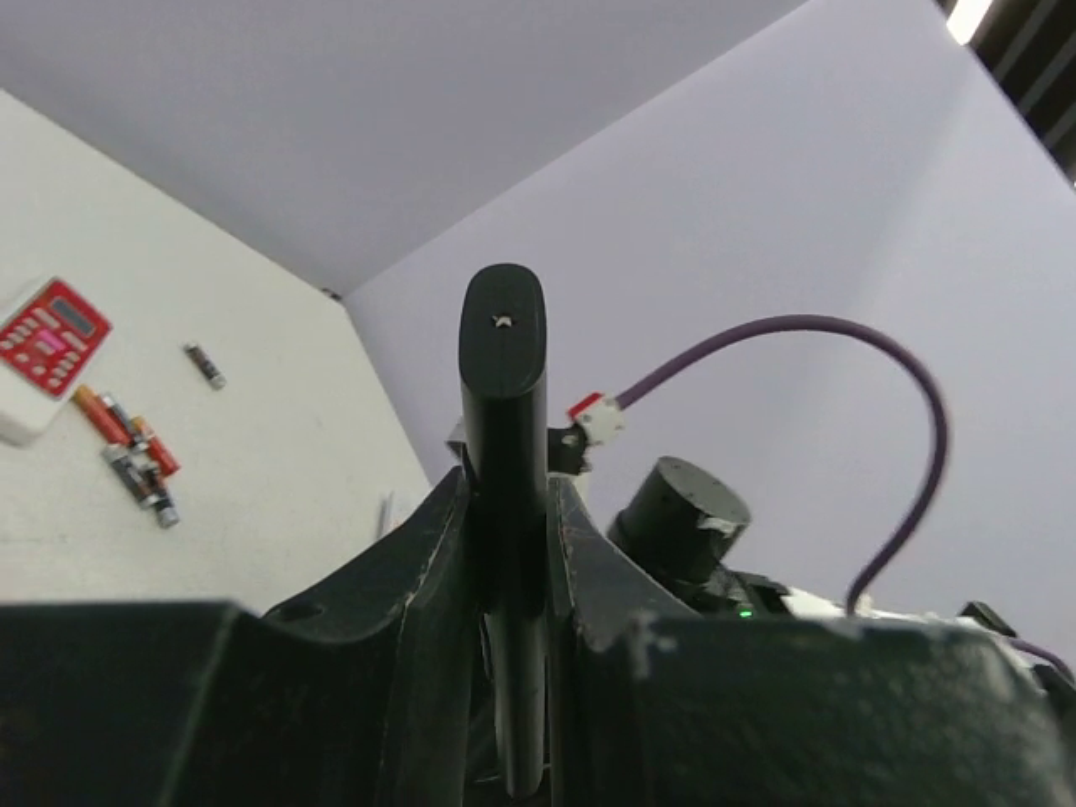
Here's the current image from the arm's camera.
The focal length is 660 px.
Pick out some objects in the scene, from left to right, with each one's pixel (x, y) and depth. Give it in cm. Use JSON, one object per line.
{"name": "orange battery", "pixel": [86, 400], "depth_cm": 39.4}
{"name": "orange battery", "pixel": [157, 451], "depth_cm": 42.6}

